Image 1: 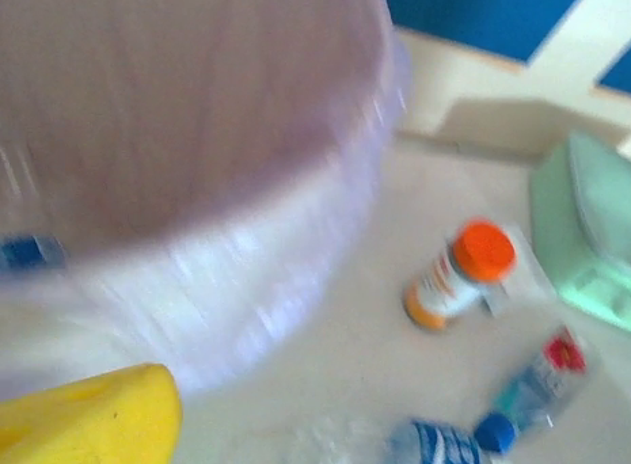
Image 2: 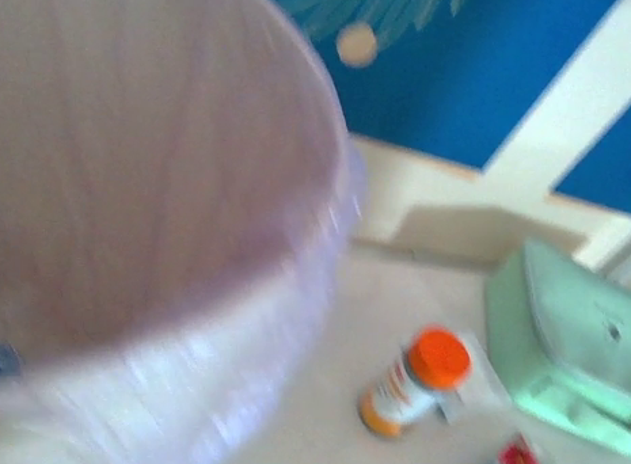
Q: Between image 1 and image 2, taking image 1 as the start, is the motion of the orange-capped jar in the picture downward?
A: yes
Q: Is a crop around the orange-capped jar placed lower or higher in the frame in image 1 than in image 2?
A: higher
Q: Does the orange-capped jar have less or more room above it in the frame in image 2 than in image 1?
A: more
